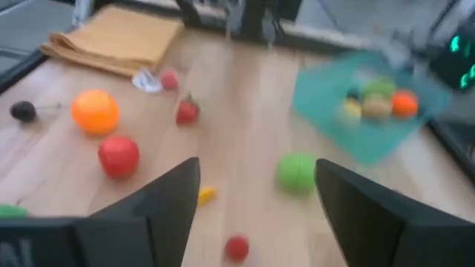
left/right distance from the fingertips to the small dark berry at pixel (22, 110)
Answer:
Probably 0.283 meters to the left.
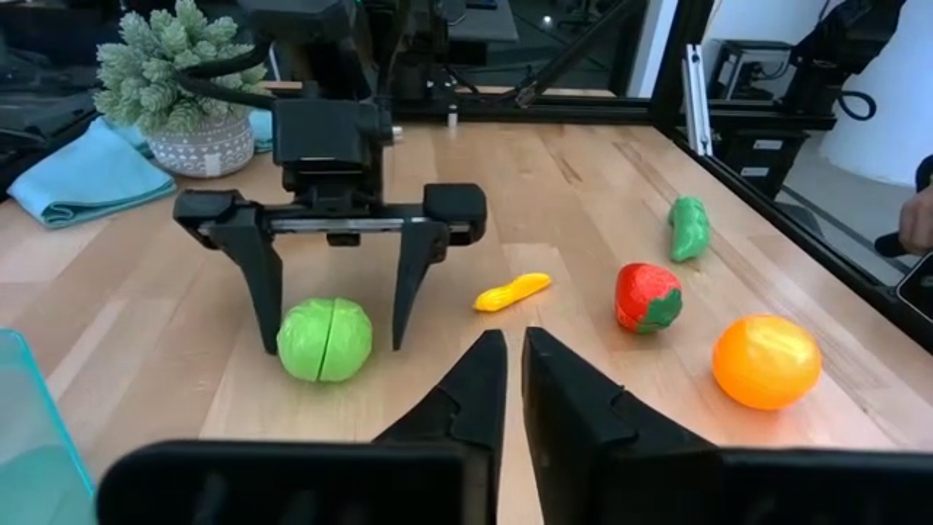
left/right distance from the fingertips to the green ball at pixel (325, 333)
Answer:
Probably 0.090 meters to the left.
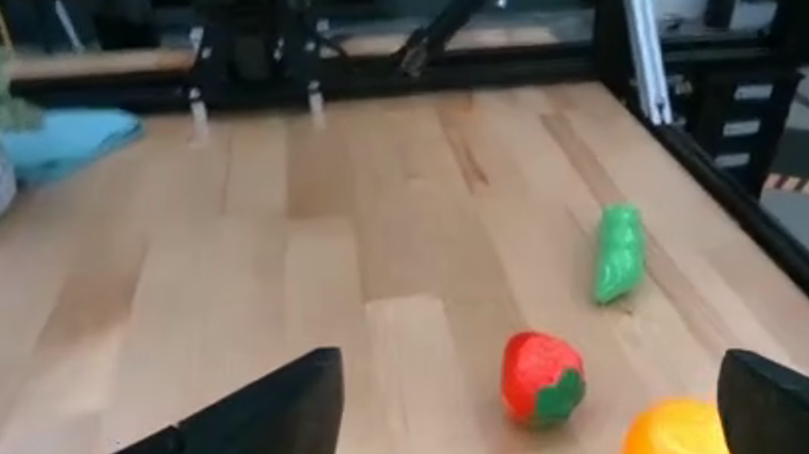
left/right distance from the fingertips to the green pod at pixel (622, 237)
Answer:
Probably 0.083 meters to the right.
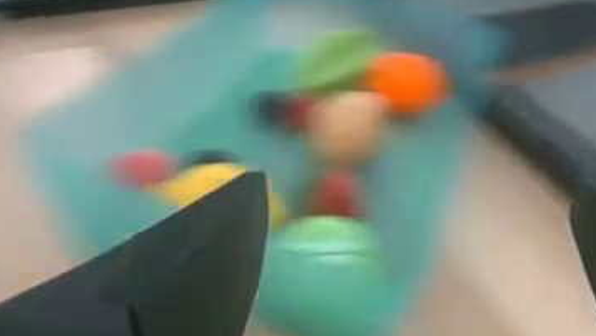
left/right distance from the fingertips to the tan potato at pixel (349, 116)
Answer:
Probably 0.020 meters to the left.
